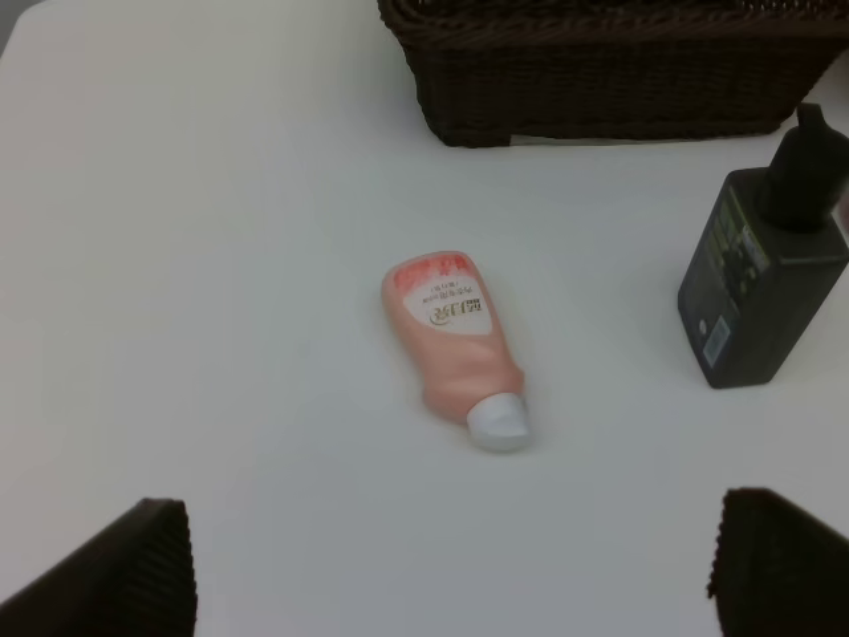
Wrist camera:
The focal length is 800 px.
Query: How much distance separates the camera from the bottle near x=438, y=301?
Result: about 0.416 metres
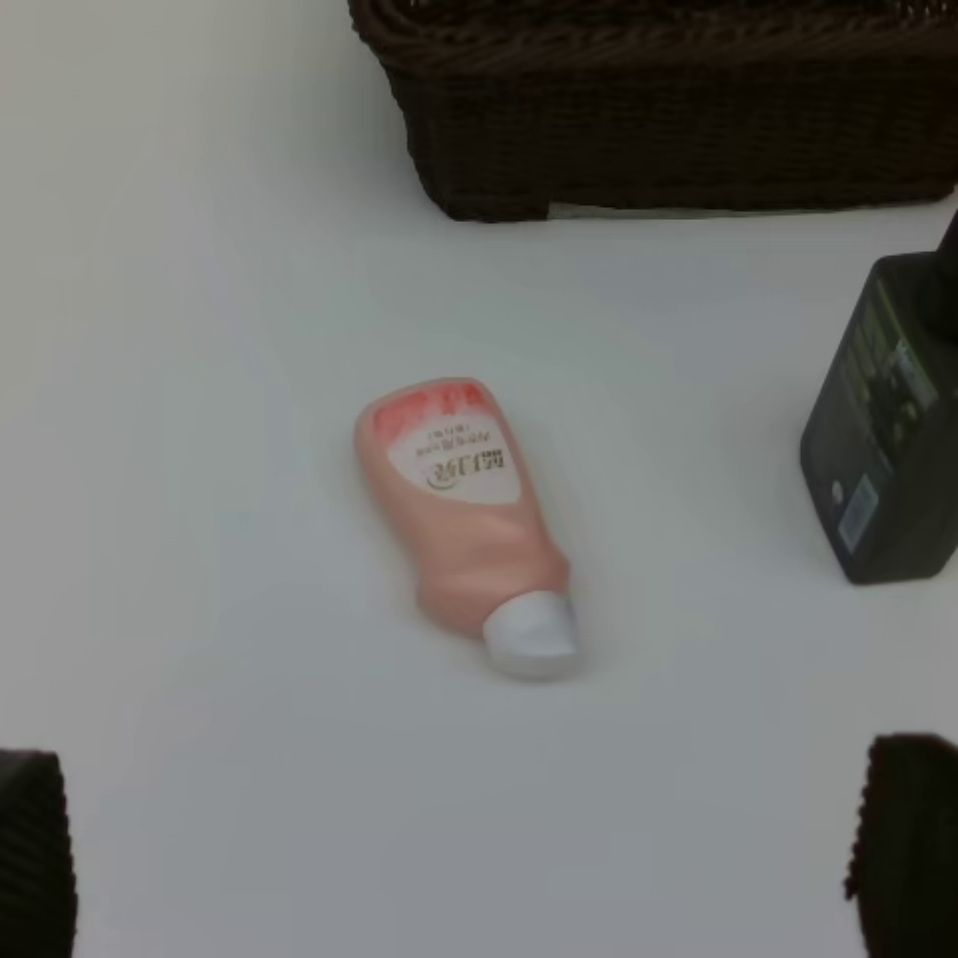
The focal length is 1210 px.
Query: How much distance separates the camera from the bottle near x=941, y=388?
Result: about 0.345 metres
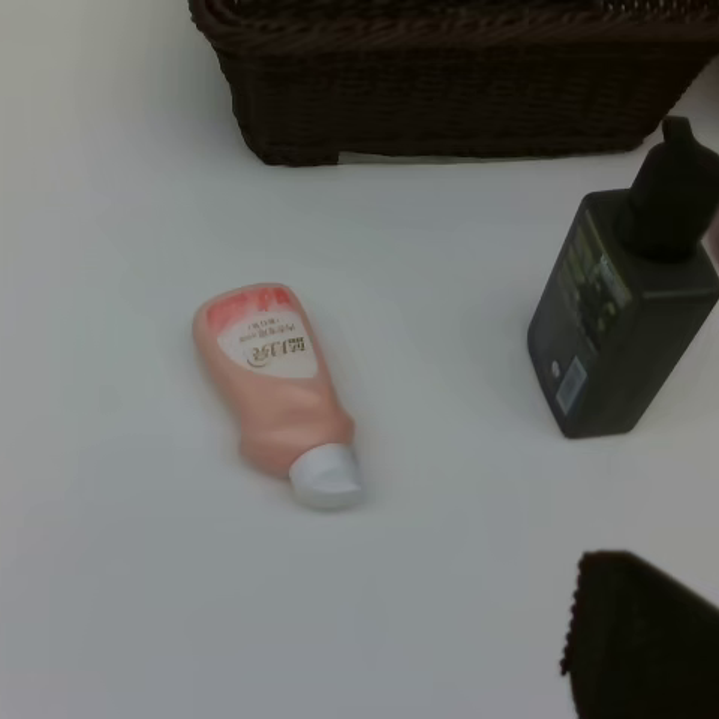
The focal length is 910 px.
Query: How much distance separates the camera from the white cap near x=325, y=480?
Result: about 0.379 metres
